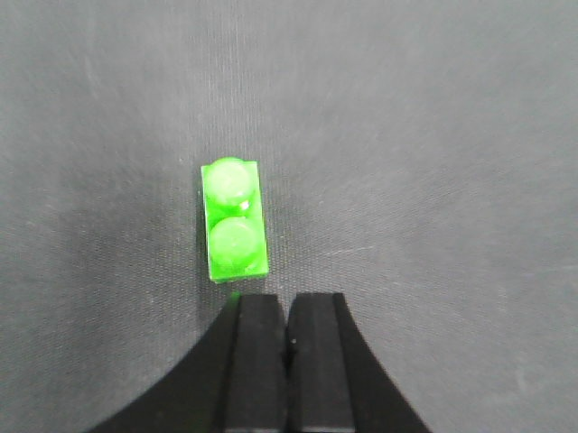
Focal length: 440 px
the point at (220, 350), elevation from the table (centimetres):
17.8
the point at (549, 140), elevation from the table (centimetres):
0.0
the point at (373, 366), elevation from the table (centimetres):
18.2
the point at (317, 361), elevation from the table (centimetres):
18.1
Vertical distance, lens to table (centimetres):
27.0
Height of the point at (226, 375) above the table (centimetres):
18.4
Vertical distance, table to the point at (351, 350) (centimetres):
17.8
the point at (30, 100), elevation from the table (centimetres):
0.0
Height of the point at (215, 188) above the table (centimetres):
4.6
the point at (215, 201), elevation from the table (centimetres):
4.0
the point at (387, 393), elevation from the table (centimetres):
18.9
